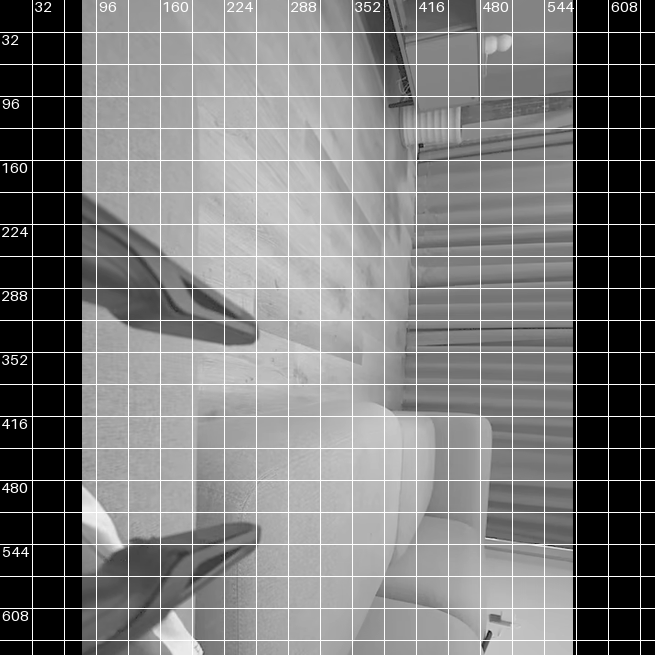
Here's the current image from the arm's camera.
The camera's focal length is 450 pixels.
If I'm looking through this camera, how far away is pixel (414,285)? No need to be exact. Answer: around 3.65 m
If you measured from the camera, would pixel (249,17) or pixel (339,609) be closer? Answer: pixel (339,609)
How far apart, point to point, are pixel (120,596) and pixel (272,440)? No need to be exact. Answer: around 0.66 m
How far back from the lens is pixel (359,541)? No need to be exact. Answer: around 0.90 m
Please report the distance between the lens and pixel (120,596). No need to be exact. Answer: around 0.06 m
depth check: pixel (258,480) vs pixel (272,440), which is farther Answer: pixel (272,440)
